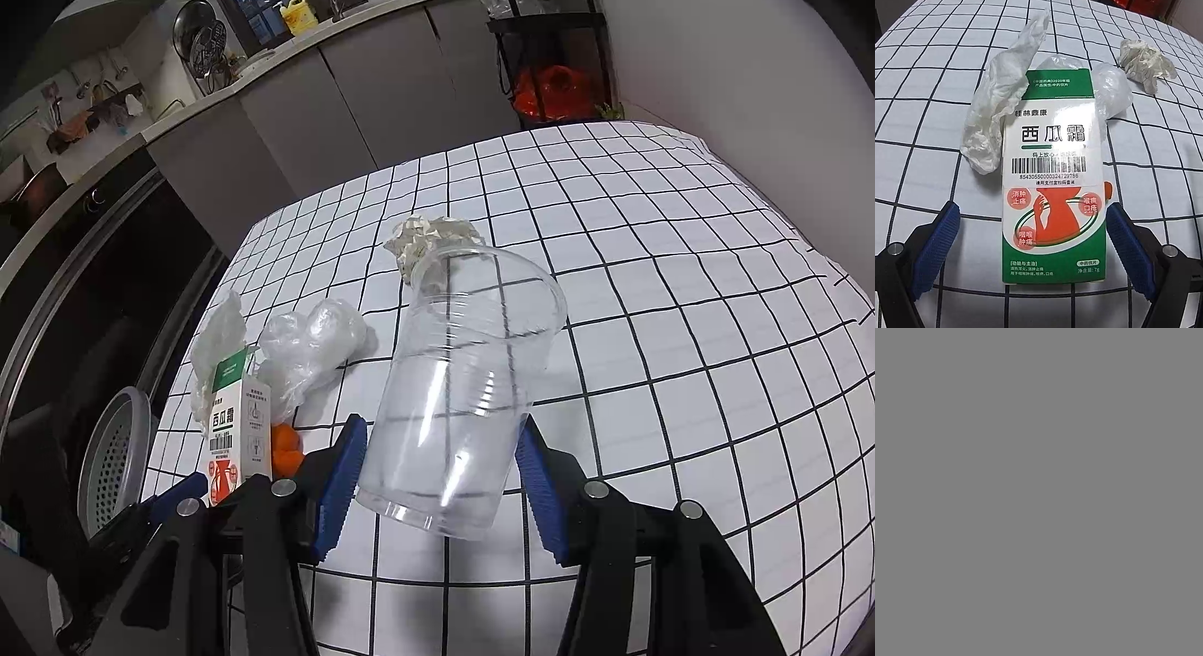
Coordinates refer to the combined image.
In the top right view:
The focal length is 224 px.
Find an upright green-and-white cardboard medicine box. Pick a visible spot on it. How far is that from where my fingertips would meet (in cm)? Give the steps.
Where the fingertips would meet: at (1033, 203), depth ≈ 13.1 cm
Upright green-and-white cardboard medicine box: at (1054, 179), depth ≈ 10.8 cm
Forward = object depth - fingertip depth = 10.8 - 13.1 = -2.3 cm
Right of the fingertips ≈ 1.0 cm
Down from the fingertips ≈ -1.8 cm
Distance = √(forward² + right² + down²) = √((-2.3)² + 1.0² + (-1.8)²) = 3.1 cm
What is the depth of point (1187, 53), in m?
0.347
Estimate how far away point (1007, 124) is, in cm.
12.5
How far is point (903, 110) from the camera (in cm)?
16.8
